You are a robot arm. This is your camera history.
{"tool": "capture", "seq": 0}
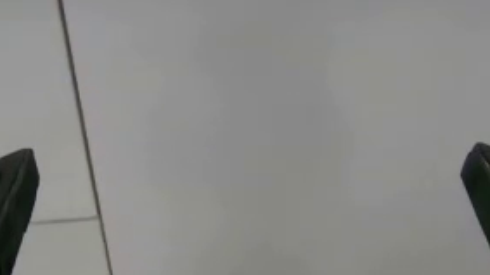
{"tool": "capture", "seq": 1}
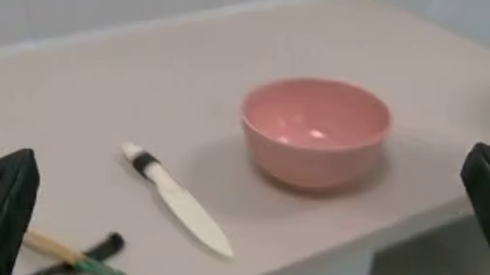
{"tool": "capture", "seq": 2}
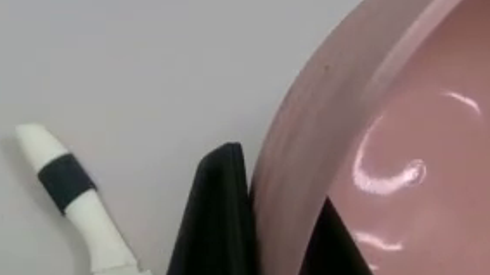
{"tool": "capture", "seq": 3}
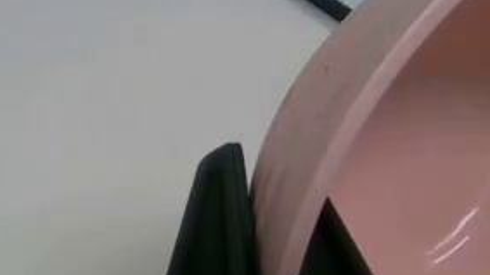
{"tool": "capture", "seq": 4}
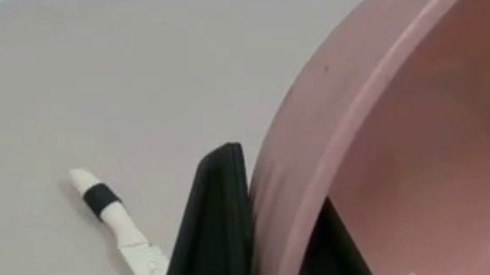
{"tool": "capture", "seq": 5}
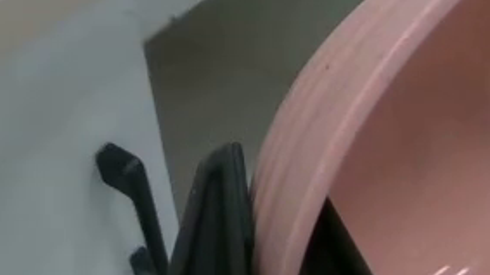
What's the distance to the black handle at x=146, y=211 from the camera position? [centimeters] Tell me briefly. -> In camera coordinates, the black handle at x=146, y=211 has a depth of 28.2 centimeters.
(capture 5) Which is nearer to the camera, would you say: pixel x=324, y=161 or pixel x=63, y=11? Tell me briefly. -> Between pixel x=324, y=161 and pixel x=63, y=11, the one closer to the camera is pixel x=324, y=161.
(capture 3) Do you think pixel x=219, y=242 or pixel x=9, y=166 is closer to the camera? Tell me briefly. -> Checking pixel x=219, y=242 against pixel x=9, y=166, the one with less depth is pixel x=219, y=242.
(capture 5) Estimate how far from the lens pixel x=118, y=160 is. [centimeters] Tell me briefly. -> Pixel x=118, y=160 lies at roughly 27.6 centimeters from the camera.
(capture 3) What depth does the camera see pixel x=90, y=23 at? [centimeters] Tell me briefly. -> The range from the camera to pixel x=90, y=23 is 65.0 centimeters.
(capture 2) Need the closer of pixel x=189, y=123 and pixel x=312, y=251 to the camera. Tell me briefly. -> Of pixel x=189, y=123 and pixel x=312, y=251, the camera is closer to pixel x=312, y=251.
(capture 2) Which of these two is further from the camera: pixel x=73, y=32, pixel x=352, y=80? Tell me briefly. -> Given pixel x=73, y=32 and pixel x=352, y=80, the farther one from the lens is pixel x=73, y=32.
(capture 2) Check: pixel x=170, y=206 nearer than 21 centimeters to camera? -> No
